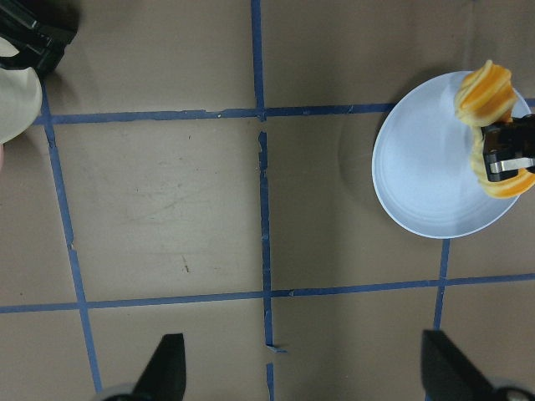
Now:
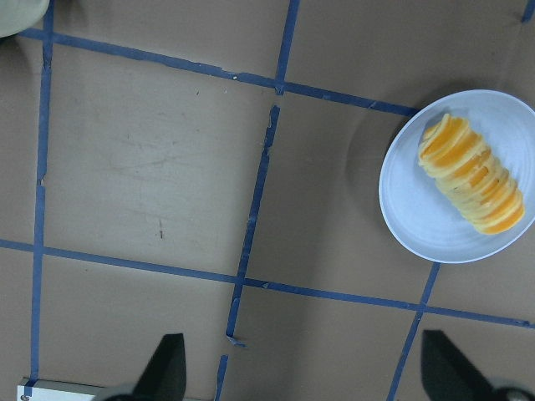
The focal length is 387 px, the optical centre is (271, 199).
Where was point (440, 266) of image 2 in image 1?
[450, 240]
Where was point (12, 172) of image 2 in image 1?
[45, 244]
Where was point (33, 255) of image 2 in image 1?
[79, 311]
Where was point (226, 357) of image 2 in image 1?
[270, 365]
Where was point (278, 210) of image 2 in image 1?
[287, 223]
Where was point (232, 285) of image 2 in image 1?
[261, 299]
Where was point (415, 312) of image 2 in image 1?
[437, 287]
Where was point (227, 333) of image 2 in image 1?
[267, 343]
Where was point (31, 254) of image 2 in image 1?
[77, 311]
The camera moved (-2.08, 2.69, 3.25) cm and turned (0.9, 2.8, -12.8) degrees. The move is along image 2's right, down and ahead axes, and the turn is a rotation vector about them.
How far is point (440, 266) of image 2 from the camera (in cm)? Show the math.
Same point in image 1: (450, 240)
Lens distortion: small
Without the rotation = (450, 240) rotated by (-0.9, -2.8, 12.8) degrees = (414, 281)
Shift in x = 414 - 440 = -26 px
Pixels from centre = 414 - 271 = 143 px
Depth = (focal length * move right - pixels from centre * move ahead) / shift = (387 * (-2.08) - 143 * 3.25) / (-26) = (-804.96 - 464.75) / (-26) = -1269.71 / (-26) = 48.8 cm
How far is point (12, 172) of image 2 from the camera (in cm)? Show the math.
Same point in image 1: (45, 244)
Lens distortion: small
Without the rotation = (45, 244) rotated by (-0.9, -2.8, 12.8) degrees = (14, 197)
Shift in y = 197 - 172 = 25 px
Pixels from centre = 197 - 199 = -2 px
Depth = (focal length * move down - pixels from centre * move ahead) / shift = (387 * 2.69 - (-2) * 3.25) / 25 = (1041.03 - (-6.5)) / 25 = 1047.53 / 25 = 41.9 cm
